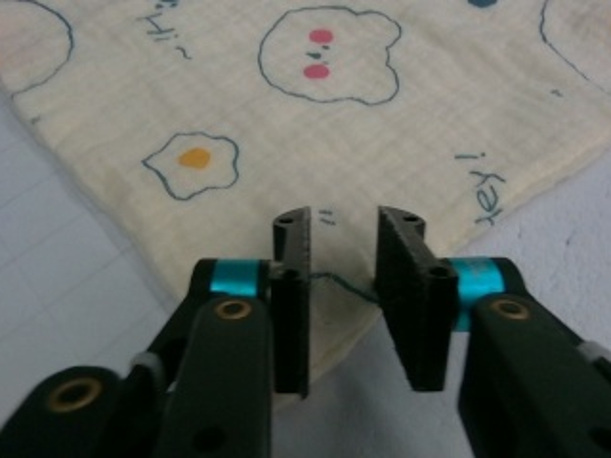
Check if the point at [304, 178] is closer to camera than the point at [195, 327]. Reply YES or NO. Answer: NO.
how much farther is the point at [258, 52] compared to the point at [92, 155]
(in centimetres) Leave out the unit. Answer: 2.2
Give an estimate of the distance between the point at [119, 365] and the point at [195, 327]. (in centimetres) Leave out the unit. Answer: 5.1
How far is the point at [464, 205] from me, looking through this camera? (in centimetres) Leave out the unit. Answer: 12.4
